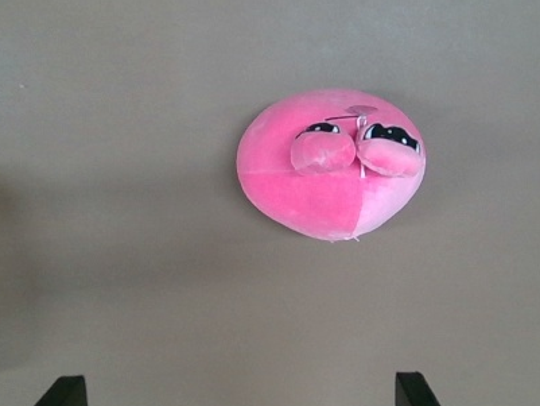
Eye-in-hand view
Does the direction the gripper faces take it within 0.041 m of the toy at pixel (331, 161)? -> no
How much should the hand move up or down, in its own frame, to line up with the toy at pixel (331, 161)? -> 0.054 m up
